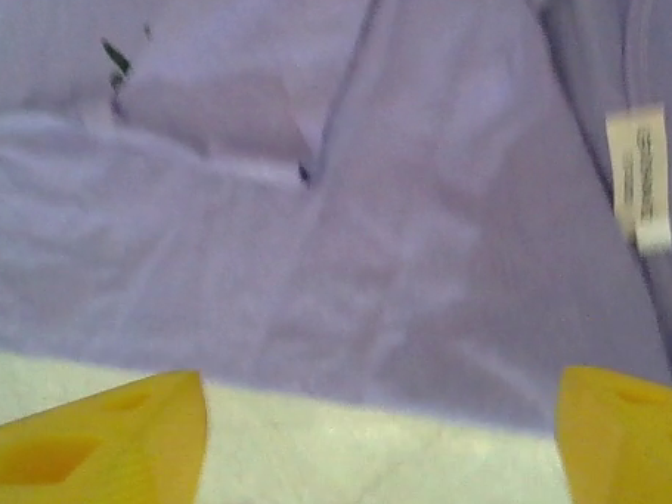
State the distance between the gripper fingertips and the white label.
=> 0.13 meters
